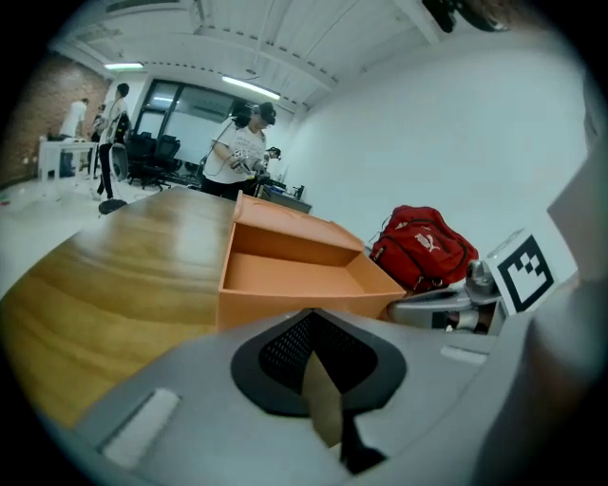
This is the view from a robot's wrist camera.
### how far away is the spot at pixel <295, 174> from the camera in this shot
It's about 2061 mm away.

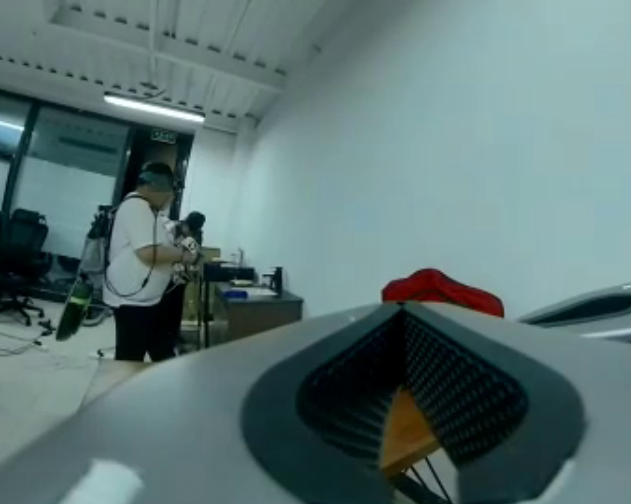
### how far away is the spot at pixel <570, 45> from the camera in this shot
It's about 427 mm away.

